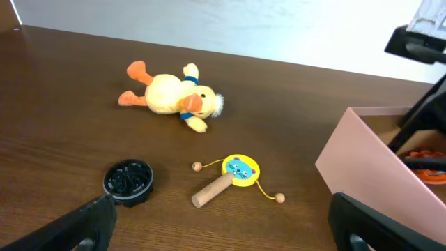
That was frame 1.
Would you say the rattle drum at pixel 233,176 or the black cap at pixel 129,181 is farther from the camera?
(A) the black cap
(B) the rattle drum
B

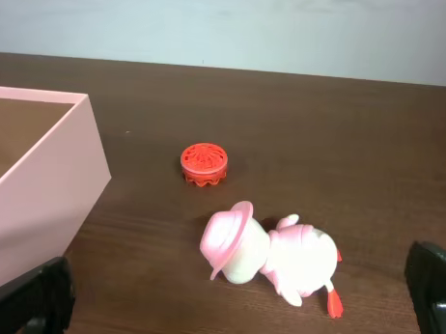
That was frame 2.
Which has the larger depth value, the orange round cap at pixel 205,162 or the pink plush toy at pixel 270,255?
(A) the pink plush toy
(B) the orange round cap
B

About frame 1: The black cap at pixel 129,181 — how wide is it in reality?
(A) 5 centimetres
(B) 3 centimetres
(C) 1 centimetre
A

